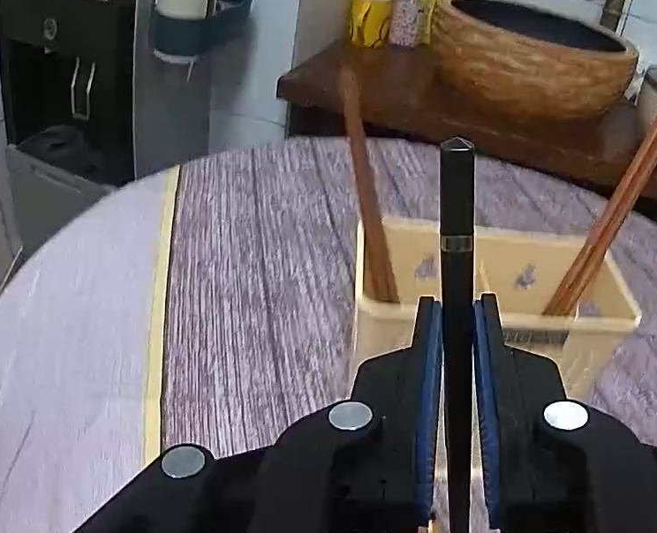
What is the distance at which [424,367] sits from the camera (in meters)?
0.094

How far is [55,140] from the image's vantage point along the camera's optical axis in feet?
2.951

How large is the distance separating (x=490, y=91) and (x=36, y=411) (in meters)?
0.743

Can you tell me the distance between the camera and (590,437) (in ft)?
0.229

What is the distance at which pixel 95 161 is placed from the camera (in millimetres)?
854

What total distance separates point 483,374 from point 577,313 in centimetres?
22.7

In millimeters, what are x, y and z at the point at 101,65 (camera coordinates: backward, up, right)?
(-707, 270, -347)

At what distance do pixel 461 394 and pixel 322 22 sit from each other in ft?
3.123

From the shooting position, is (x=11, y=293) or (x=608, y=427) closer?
(x=608, y=427)

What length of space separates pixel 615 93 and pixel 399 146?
0.394 m

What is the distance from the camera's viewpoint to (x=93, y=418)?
1.100 ft

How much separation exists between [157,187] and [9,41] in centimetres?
50.4

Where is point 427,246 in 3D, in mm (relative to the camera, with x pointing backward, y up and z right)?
(-290, 11, 54)

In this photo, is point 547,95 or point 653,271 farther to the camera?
point 547,95

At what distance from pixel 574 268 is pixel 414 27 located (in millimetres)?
878

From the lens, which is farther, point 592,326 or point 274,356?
point 274,356

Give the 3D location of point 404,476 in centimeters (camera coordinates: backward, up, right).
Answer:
(-7.4, -3.1, 1.0)

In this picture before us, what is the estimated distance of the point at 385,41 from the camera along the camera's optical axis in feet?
3.453

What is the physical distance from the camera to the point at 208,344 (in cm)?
40.2

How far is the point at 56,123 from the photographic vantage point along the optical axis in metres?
0.844

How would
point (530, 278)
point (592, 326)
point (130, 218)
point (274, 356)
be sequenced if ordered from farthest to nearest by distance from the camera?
point (130, 218)
point (274, 356)
point (530, 278)
point (592, 326)

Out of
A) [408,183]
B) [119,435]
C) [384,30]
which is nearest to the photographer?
[119,435]

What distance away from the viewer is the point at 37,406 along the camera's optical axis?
1.090 feet
